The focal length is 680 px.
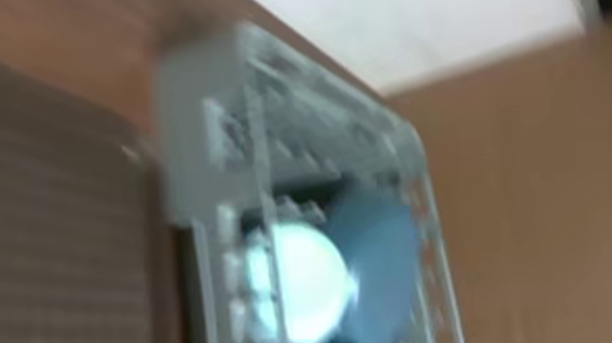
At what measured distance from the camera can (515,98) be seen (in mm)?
1096

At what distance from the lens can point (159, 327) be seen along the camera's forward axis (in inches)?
21.27

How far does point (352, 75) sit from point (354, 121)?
31.5 centimetres

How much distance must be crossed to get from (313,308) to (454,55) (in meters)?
0.676

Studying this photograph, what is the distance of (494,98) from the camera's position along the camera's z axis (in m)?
1.114

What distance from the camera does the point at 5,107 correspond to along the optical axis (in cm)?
45.8

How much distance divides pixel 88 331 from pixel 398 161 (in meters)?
0.616

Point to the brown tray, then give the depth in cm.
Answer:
[7, 317], 42.0 cm

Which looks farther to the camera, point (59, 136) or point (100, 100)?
point (100, 100)

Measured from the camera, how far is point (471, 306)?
1.068 m

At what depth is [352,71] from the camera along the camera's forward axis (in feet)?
3.675

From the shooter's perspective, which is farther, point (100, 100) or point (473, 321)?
point (473, 321)

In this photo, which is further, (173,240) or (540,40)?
(540,40)

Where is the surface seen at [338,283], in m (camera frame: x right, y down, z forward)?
(0.027, 0.096, 0.585)

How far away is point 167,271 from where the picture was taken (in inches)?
22.13

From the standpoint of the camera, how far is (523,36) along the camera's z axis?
109.4cm

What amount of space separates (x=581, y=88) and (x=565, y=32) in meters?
0.098

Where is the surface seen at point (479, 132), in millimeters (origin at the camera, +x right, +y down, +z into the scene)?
(283, -65, 1115)
